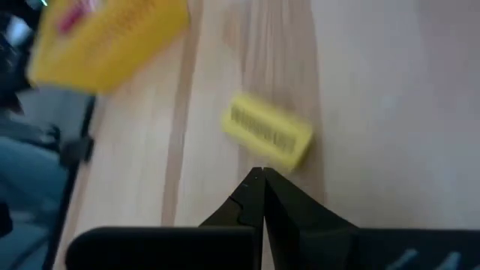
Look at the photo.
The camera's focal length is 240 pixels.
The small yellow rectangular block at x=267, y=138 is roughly 2.3 cm across.
